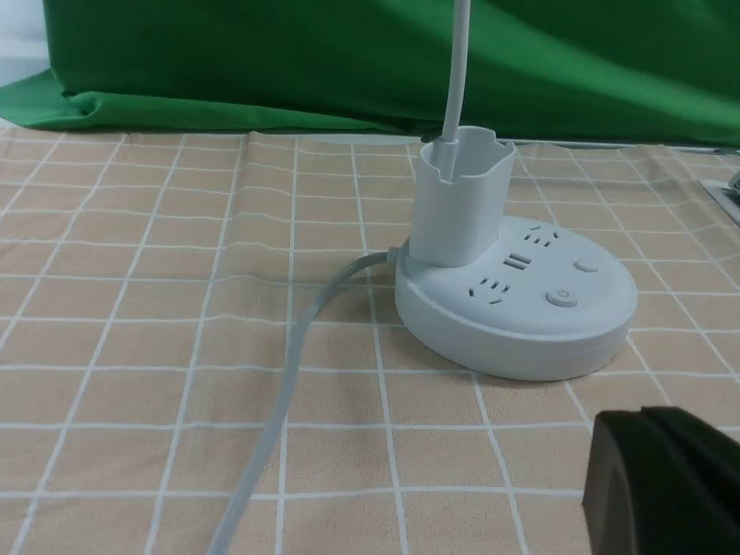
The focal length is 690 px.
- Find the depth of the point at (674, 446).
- 10 cm
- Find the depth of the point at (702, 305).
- 42 cm
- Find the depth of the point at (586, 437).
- 32 cm
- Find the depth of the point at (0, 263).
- 41 cm
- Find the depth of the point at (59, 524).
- 26 cm
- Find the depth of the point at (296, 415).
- 32 cm
